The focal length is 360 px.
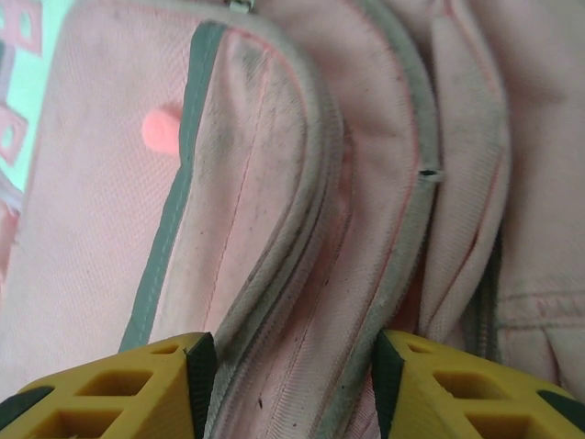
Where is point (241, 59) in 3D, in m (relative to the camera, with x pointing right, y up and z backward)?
(-0.016, 0.050, -0.112)

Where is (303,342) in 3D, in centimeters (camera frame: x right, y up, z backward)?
(0.3, -3.3, -9.6)

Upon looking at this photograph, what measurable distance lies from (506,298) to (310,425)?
0.191 ft

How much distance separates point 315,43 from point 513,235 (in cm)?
7.9

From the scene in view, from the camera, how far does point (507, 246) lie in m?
0.09

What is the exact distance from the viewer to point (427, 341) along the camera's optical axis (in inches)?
3.32

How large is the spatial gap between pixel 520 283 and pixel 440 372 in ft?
0.10

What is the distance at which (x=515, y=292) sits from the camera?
83mm

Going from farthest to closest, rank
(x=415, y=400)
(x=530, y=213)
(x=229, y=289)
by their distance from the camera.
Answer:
(x=229, y=289), (x=530, y=213), (x=415, y=400)

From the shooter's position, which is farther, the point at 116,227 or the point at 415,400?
the point at 116,227

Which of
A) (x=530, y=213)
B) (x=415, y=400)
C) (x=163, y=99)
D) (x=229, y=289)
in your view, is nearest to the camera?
(x=415, y=400)

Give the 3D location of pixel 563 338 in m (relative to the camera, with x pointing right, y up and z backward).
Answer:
(0.059, -0.026, -0.077)

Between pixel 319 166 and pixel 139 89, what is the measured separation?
9.6 cm

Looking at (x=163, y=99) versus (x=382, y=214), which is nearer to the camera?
(x=382, y=214)

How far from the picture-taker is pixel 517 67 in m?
0.09

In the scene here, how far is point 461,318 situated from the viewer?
9.1 centimetres

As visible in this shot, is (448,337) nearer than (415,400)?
No

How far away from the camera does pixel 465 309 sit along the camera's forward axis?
0.09 metres

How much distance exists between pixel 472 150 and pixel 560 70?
2.7cm

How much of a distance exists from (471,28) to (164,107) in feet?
0.35

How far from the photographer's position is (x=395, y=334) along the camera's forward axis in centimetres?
8.6

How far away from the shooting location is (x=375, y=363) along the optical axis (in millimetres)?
93

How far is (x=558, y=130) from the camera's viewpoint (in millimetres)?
84
